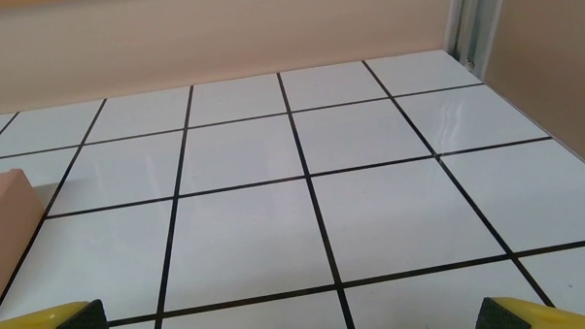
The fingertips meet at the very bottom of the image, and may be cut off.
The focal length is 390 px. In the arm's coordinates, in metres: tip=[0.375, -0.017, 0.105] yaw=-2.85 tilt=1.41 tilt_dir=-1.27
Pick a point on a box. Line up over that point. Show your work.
Box: at (7, 209)
Where the gripper would land: below the picture
Error right in the picture ≈ -0.190 m
Error up in the picture ≈ 0.136 m
Picture right, in the arm's axes = (cos(yaw), sin(yaw)) = (cos(-2.85), sin(-2.85)) = (-0.958, -0.287)
Picture up, in the arm's axes = (-sin(yaw), cos(yaw)) = (0.287, -0.958)
Move = error right × picture right + error up × picture up = -0.190 × (-0.958, -0.287) + 0.136 × (0.287, -0.958) = (0.221, -0.076) m
Goal = tip + move = (0.375, -0.017) + (0.221, -0.076) = (0.596, -0.093) m
Length of the move = √(0.221² + (-0.076)²) = 0.234 m
Lined up already (within 0.02 m)? 0.234 ≥ 0.02, so no
